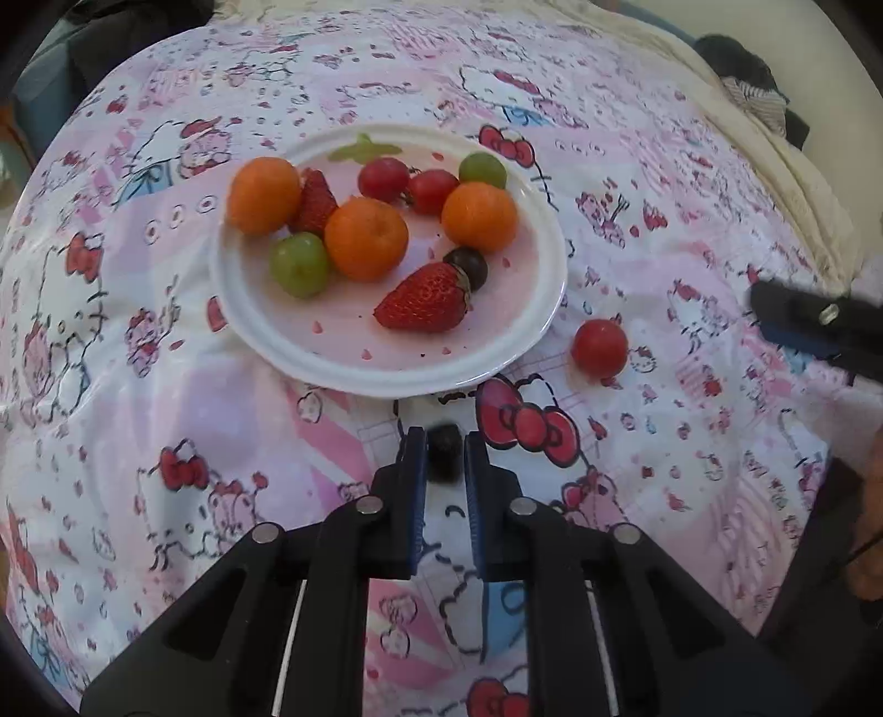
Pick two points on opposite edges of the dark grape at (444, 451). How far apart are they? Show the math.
True size ~ 2.7 cm
Opposite edges: (444, 423), (445, 484)
Apparent size = sqrt((445 - 444)**2 + (484 - 423)**2) = 61 px
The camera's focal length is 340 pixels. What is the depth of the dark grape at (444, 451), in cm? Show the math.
Depth = focal length * true size / apparent size = 340 * 2.7 / 61 = 15.0 cm
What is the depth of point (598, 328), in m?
0.17
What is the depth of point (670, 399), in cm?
17.3
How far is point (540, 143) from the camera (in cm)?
23.5
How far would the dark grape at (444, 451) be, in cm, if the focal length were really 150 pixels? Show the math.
Depth = focal length * true size / apparent size = 150 * 2.7 / 61 = 6.6 cm
